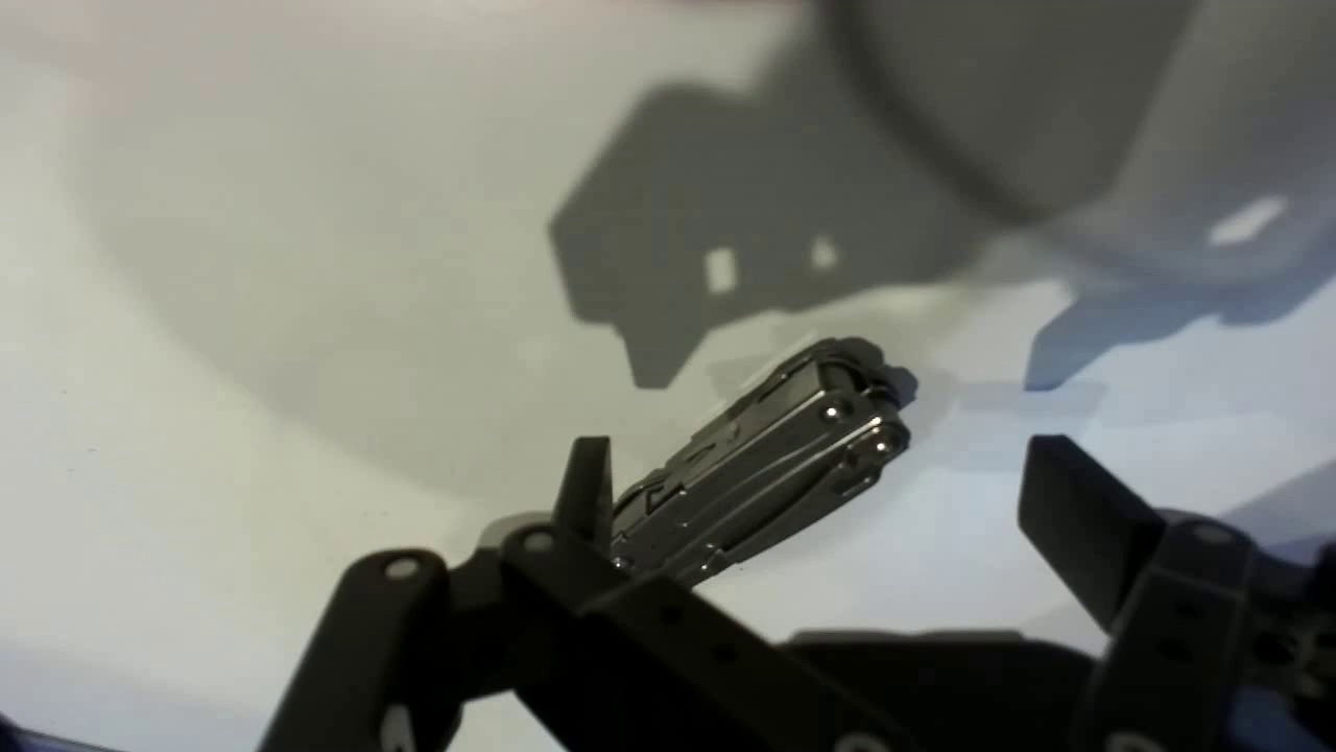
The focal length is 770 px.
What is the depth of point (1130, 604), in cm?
9.3
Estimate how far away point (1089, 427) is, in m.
0.195
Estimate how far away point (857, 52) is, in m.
0.129
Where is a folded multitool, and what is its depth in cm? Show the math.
Pixel: (763, 480)
Opposite edges: (719, 415), (808, 524)
Apparent size = √((808 - 719)² + (524 - 415)²) = 141 px
Physical size ≈ 3.4 cm
Depth = focal length · physical size / apparent size = 770 · 3.4 / 141 = 18.6 cm
